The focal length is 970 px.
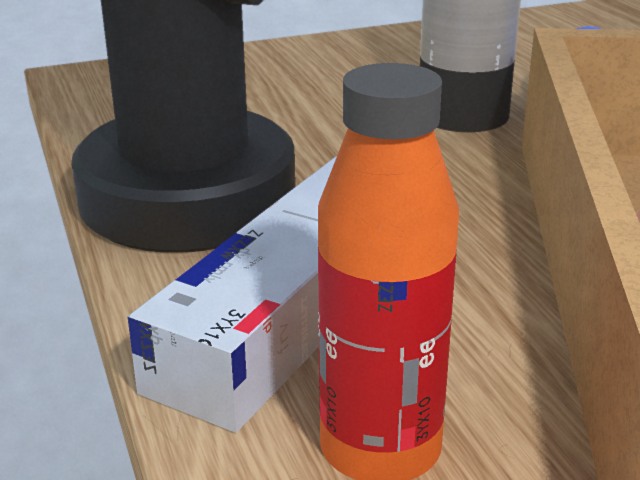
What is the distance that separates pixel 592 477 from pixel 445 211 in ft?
0.395

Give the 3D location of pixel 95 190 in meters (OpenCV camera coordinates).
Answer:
(-0.112, -0.025, 0.483)

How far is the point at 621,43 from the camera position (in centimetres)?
54.4

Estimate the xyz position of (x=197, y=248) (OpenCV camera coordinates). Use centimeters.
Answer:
(-6.1, 0.4, 48.4)

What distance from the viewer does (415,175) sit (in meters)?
0.295

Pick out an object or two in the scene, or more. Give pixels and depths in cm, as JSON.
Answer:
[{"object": "bottle", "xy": [386, 278], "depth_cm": 30.4}]

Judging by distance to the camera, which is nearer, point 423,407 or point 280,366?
point 423,407

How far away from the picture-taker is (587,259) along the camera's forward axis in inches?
15.03

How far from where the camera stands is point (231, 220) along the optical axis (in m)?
0.484

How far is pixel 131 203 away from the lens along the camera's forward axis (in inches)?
18.66

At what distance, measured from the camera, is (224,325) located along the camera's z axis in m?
0.365

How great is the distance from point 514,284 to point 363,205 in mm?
184

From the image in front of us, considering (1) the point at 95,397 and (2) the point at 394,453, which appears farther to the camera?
(1) the point at 95,397

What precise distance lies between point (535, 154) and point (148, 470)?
287 millimetres

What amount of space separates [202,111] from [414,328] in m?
0.206

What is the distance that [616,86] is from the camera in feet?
1.827

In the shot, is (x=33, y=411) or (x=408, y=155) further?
(x=33, y=411)

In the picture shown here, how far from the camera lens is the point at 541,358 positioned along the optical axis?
1.349ft
